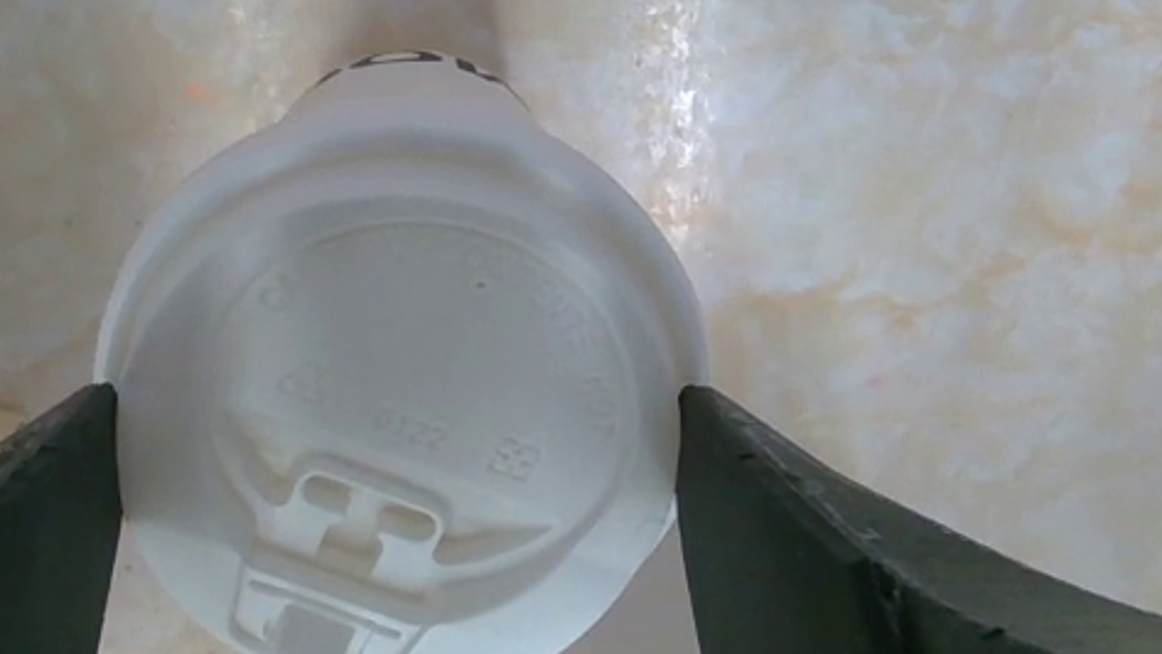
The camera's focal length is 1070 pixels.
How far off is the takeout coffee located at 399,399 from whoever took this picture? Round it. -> 14 cm
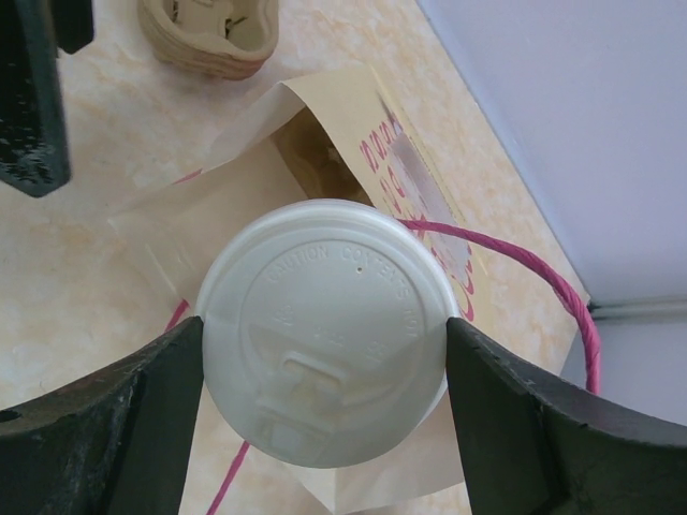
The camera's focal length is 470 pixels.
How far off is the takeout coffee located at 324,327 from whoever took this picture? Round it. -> 14 cm
